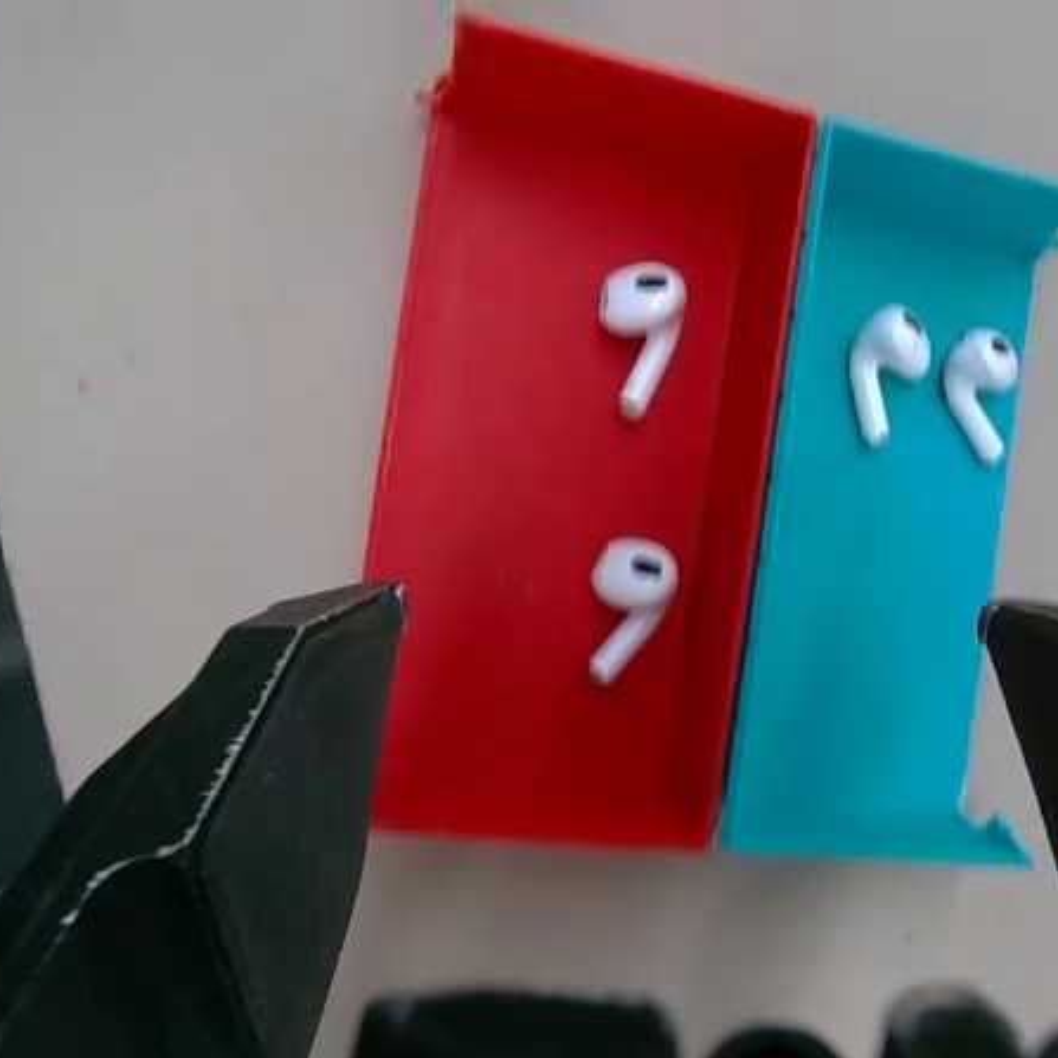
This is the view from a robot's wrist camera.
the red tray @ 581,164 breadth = 0.079 meters.
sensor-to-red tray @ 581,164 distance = 0.205 meters.
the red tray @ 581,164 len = 0.158 meters.
